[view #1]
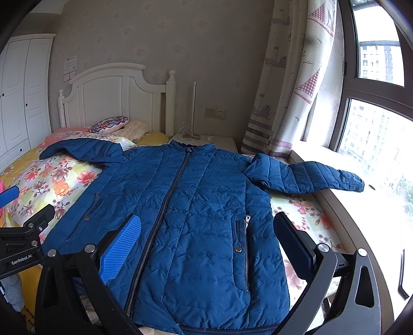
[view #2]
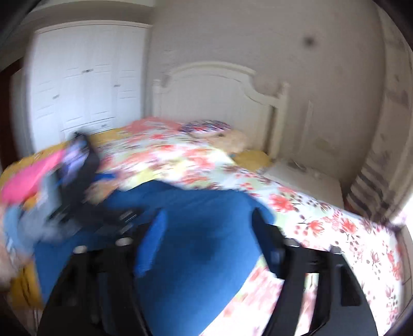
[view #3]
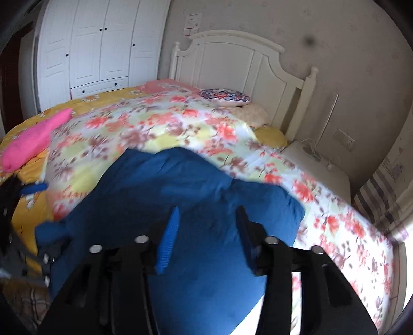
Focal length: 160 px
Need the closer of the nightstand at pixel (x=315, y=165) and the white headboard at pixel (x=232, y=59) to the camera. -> The nightstand.
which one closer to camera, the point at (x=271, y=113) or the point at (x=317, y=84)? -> The point at (x=317, y=84).
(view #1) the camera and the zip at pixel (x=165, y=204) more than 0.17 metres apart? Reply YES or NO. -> YES.
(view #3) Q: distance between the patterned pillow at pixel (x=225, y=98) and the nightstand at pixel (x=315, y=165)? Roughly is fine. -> 0.70 metres.
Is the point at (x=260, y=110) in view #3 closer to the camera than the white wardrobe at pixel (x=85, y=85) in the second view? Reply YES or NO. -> YES.
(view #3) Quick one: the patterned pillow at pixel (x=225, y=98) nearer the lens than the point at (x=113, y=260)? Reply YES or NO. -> NO.
